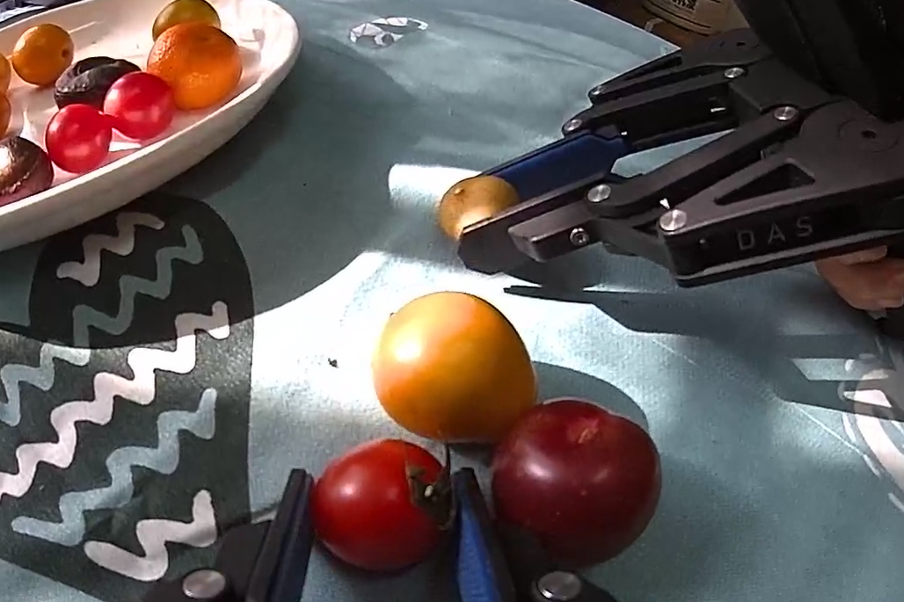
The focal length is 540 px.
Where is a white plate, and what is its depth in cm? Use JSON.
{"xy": [113, 24], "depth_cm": 28.1}
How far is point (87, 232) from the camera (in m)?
0.175
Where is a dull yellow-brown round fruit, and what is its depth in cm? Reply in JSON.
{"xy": [474, 199], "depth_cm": 16.5}
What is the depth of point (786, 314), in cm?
17.4
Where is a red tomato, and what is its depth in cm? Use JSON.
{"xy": [371, 511], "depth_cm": 10.4}
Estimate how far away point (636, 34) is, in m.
0.359
